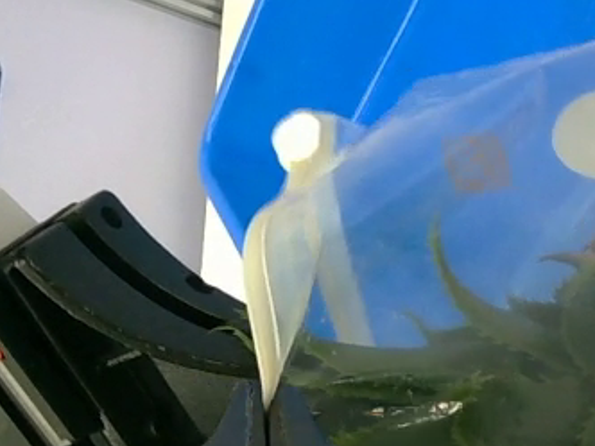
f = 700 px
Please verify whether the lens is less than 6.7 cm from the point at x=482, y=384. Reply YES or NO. NO
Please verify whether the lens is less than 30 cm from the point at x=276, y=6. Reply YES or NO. NO
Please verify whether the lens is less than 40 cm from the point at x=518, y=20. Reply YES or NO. NO
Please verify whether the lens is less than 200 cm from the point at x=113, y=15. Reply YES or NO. YES
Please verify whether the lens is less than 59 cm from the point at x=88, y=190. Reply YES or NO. NO
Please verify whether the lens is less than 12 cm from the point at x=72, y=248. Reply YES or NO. NO
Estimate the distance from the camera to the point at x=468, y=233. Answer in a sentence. Relative to the camera, the point at x=468, y=233 sits at a depth of 19.2 cm.
